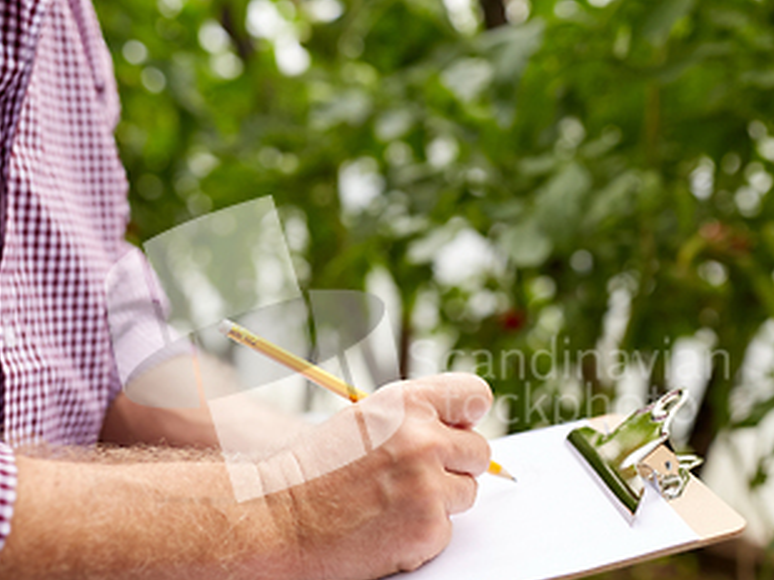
What is the Euclidean distance between the yellow pencil @ <313, 373> and the metal clipboard clip @ <637, 456> in cm? Digits only.
14.1
Is the separation between the metal clipboard clip and the camera under 24 cm?
No
For the yellow pencil and the spot at <560, 198>, whose distance to the camera is larger?
spot at <560, 198>
